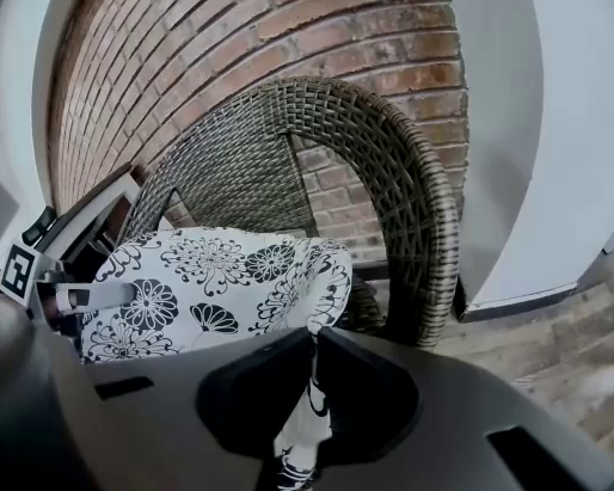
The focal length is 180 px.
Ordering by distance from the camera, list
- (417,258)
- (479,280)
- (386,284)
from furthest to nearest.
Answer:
(386,284), (479,280), (417,258)

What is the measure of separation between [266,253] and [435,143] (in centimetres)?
41.2

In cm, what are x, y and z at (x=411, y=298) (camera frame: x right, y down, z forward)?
(7.4, 3.8, 11.4)

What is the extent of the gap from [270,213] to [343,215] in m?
0.24

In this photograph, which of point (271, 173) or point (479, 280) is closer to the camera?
point (271, 173)

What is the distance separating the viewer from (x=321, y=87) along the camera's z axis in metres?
0.17

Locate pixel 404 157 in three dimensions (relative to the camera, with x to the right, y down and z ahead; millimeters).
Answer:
(69, -63, 110)

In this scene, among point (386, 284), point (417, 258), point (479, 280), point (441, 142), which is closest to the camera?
point (417, 258)

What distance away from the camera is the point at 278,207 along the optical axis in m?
0.34

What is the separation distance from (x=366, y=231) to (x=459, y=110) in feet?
1.30

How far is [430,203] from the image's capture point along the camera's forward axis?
0.306 feet

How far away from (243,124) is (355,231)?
16.37 inches

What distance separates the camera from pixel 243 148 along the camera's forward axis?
0.30 meters

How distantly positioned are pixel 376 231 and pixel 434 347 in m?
0.47

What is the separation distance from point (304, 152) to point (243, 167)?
159 mm

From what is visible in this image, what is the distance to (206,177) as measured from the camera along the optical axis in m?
0.34

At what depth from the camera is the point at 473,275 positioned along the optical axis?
0.37 m

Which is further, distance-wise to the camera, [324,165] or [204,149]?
[324,165]

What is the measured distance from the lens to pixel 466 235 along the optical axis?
397 mm

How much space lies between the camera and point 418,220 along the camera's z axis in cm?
10.7

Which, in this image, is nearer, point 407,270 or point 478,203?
point 407,270

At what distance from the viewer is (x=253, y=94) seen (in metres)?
0.24

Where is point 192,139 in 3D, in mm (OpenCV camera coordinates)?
(-238, -217, 309)
